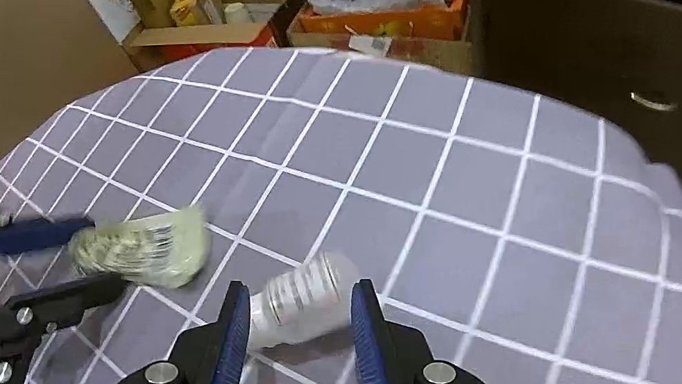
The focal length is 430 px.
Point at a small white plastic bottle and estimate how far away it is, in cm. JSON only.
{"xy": [305, 299], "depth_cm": 13.1}
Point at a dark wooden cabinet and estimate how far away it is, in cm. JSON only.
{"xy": [645, 21], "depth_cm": 36.6}
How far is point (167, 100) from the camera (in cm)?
25.3
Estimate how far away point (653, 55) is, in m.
0.396
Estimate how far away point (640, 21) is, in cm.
37.1
